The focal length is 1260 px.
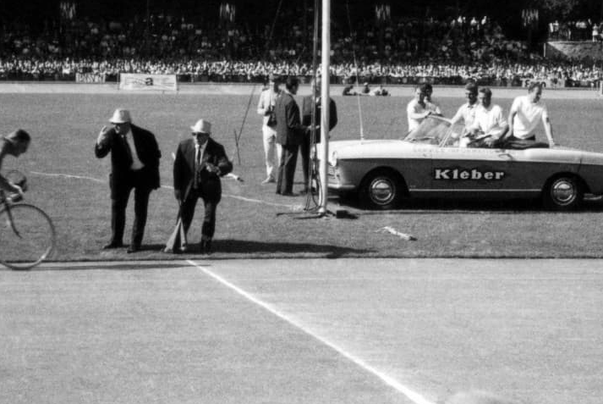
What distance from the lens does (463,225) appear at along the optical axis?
18833 mm

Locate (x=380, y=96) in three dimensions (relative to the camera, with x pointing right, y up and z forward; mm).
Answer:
(3901, 5160, 62054)

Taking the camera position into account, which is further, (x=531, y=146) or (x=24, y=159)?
(x=24, y=159)

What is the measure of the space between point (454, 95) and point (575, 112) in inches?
583

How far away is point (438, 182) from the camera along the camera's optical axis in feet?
66.9

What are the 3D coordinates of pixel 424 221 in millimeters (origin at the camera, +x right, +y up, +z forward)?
(1866, -294, 19177)

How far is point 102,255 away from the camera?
15509 mm

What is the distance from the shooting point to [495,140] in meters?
20.5

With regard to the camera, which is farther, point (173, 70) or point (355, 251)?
point (173, 70)

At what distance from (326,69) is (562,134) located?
2145 centimetres

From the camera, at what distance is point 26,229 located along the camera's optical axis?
46.9 ft

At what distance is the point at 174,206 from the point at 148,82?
34.2m

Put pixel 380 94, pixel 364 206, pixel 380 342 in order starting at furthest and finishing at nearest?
pixel 380 94 → pixel 364 206 → pixel 380 342

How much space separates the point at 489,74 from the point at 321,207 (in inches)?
2397

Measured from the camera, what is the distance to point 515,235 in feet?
59.0

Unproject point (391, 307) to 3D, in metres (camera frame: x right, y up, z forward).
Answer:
(0.89, -1.03, 12.43)

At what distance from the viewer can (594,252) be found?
54.9 feet

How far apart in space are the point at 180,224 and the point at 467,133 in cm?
672

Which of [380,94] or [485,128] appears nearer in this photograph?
[485,128]

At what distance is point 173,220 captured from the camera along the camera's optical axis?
18722mm

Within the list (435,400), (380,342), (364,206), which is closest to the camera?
(435,400)

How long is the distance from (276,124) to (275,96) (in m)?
0.95

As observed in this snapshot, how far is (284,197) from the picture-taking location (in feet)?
71.7
